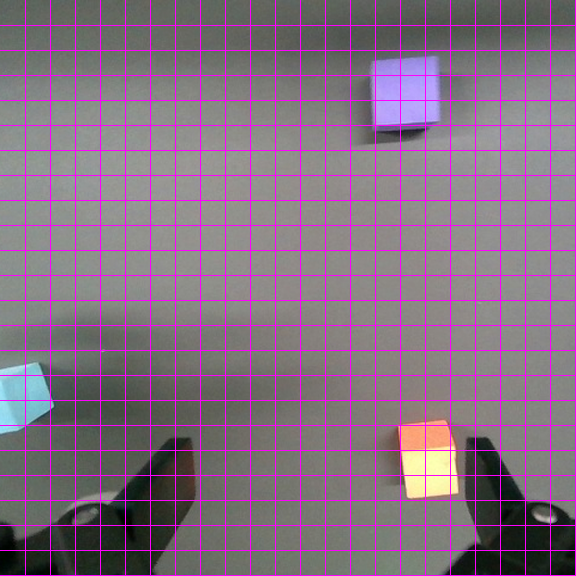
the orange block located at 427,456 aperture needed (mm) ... 64
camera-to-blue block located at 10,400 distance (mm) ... 529
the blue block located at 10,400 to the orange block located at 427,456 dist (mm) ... 486
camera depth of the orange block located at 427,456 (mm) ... 537
